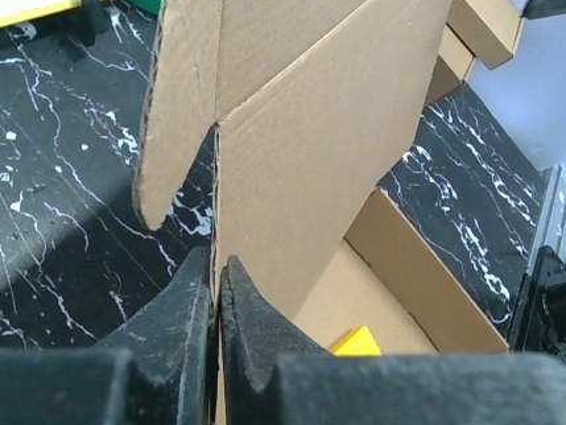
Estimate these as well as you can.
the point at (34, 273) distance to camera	29.3 centimeters
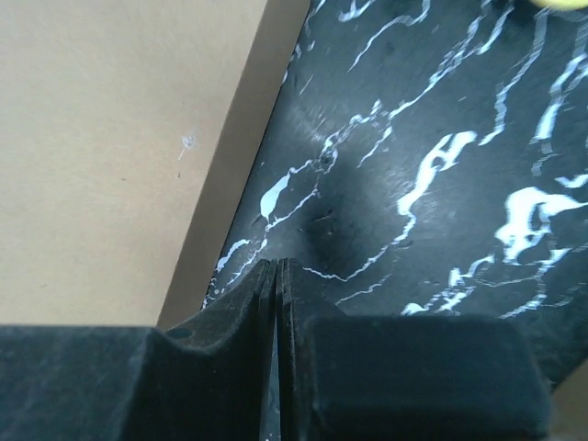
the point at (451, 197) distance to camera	18.5 centimeters
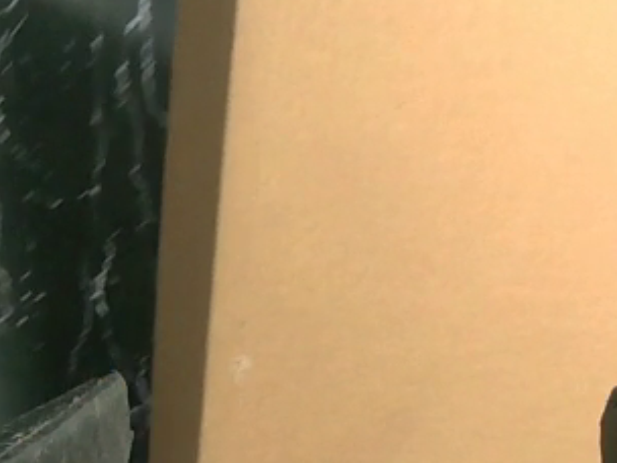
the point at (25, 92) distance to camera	30.9 centimeters
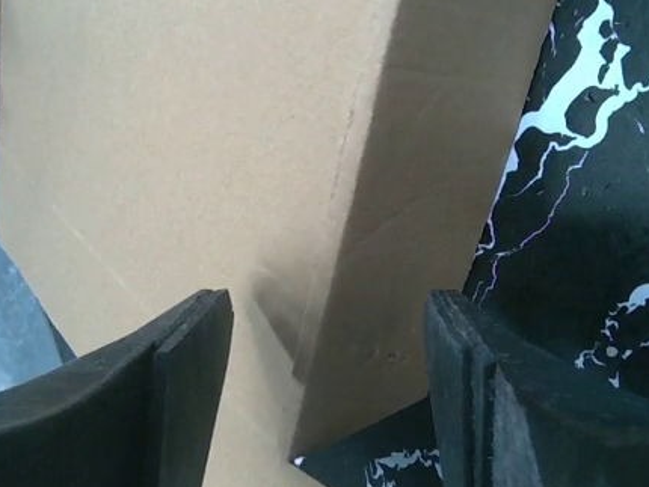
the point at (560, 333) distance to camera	16.1 centimeters
